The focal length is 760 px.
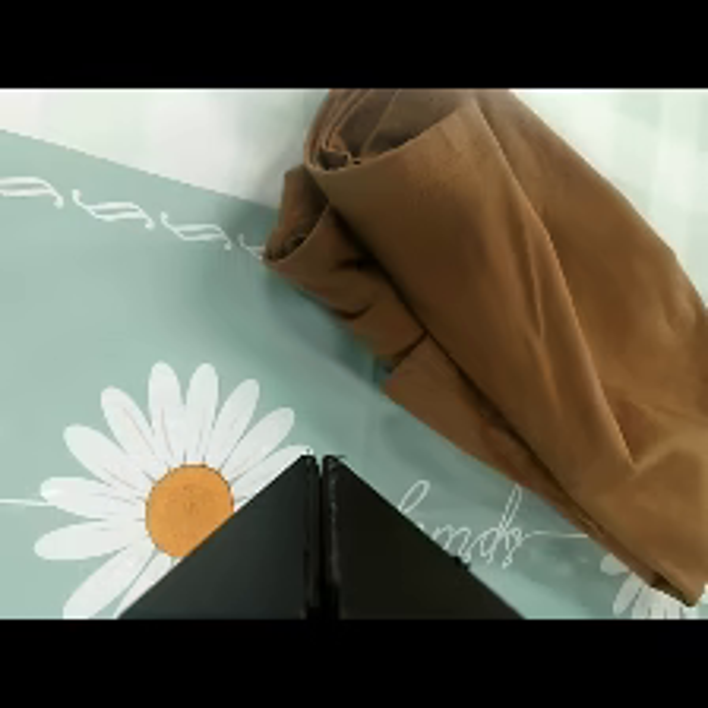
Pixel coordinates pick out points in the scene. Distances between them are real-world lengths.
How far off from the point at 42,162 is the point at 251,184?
84mm

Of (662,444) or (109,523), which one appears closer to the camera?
(109,523)

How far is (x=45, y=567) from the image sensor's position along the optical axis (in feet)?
0.899

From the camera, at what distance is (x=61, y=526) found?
0.911ft

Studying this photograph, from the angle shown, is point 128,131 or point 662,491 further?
point 662,491

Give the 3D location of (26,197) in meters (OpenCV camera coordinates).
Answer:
(-0.110, -0.061, 0.276)

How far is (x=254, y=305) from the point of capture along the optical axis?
322 mm

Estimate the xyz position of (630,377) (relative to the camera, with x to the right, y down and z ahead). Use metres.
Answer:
(0.170, 0.007, 0.430)

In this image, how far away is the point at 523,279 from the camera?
1.096 ft

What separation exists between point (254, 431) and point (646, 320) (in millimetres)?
245

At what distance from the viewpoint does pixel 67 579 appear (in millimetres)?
278

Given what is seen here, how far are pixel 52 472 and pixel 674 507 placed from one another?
31.5 centimetres

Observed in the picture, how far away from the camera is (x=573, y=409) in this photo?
14.06 inches

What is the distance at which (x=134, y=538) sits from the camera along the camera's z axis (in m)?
0.291

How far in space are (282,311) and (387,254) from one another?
51mm

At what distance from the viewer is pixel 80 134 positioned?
28.7cm

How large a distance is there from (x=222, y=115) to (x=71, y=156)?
0.067m

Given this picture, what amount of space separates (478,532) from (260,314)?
0.161 metres

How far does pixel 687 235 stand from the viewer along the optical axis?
0.479 meters

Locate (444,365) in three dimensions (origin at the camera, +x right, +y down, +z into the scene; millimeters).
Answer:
(54, 0, 357)

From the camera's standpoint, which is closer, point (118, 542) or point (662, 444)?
point (118, 542)
